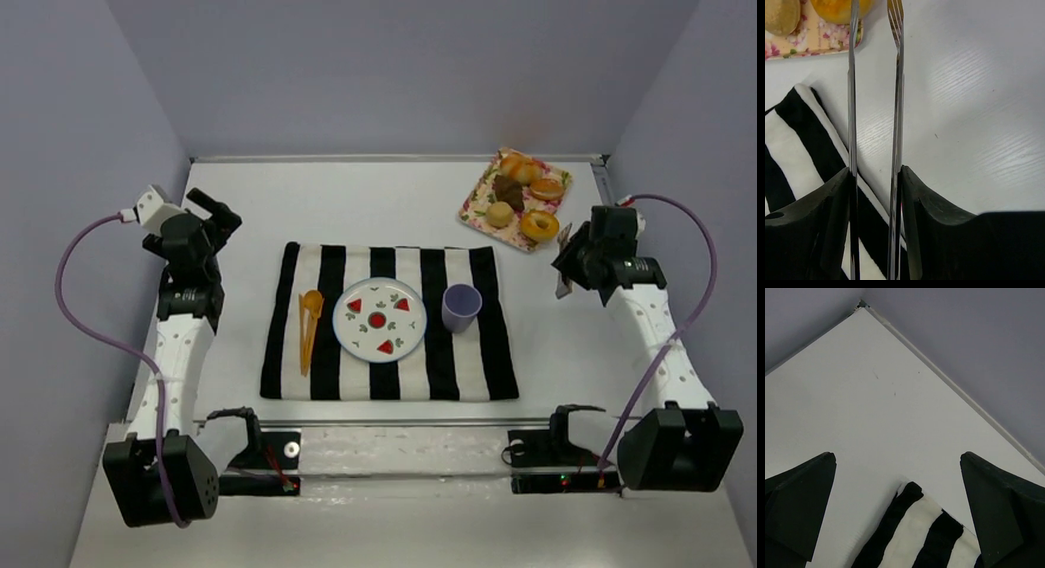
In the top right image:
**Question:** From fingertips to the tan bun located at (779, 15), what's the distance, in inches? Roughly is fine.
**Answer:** 10

